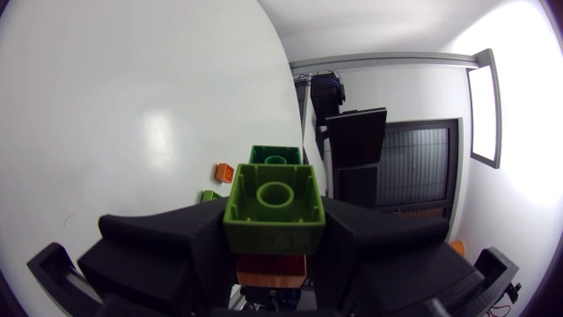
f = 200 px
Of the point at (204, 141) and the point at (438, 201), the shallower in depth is the point at (204, 141).
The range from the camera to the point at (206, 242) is 4.9cm.
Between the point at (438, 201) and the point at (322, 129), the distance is 214.6cm.
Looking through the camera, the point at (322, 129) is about 165.2cm away.
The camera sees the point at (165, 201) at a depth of 25.9cm.
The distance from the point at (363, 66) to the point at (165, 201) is 99.3cm.
